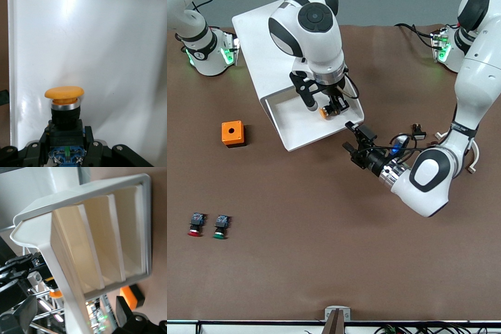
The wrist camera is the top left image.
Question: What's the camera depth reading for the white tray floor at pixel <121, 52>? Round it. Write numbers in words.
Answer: Seventeen centimetres.

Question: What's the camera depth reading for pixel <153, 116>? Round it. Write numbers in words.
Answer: Eighteen centimetres.

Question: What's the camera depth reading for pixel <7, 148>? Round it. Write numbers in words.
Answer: Ten centimetres.

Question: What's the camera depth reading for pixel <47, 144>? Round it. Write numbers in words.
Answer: Thirteen centimetres.

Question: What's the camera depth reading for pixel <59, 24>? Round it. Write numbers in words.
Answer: Sixteen centimetres.

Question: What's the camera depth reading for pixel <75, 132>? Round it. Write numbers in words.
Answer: Thirteen centimetres.

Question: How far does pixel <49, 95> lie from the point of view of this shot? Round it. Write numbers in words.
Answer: Thirteen centimetres.

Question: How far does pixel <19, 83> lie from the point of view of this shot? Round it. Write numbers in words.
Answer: Seventeen centimetres.

